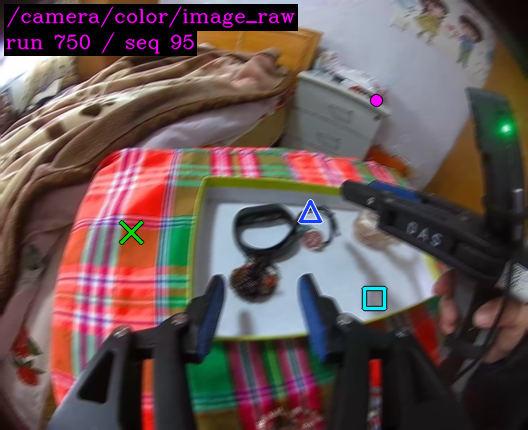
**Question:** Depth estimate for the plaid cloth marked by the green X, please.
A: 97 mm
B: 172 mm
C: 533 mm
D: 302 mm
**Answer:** B

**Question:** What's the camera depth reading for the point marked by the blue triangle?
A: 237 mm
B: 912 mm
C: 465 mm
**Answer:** A

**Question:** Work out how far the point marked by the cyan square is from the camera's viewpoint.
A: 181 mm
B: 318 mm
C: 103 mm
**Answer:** A

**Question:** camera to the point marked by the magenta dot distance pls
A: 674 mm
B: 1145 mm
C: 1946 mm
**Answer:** A

